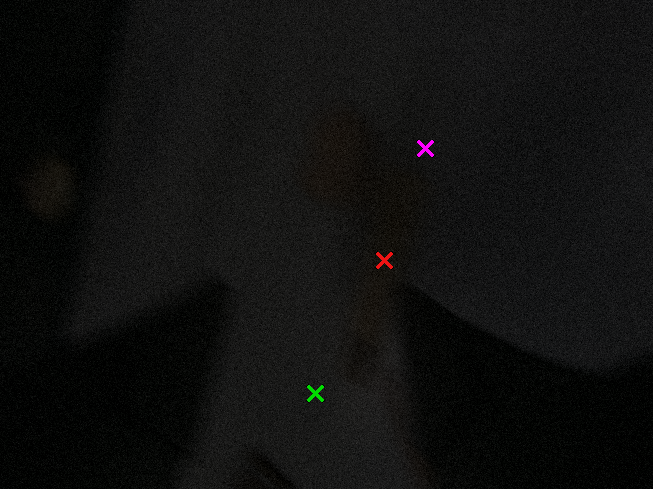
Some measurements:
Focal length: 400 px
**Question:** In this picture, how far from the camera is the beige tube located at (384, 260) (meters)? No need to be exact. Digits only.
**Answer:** 0.23

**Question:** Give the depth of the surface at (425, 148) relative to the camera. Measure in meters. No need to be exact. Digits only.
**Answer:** 0.23

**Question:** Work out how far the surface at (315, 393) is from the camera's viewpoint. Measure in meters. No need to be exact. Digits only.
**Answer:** 0.26

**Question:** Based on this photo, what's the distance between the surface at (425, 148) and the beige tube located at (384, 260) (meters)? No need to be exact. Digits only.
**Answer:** 0.07

